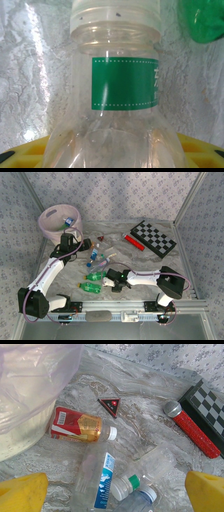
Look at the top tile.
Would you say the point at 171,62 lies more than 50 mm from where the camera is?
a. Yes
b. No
a
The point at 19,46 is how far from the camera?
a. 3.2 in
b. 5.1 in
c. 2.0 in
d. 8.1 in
a
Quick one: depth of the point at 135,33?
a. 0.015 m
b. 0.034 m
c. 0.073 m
c
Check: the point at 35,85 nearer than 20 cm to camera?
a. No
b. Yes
b
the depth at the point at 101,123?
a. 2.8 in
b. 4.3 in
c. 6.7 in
a
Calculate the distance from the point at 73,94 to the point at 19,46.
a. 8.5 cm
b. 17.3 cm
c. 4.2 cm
c
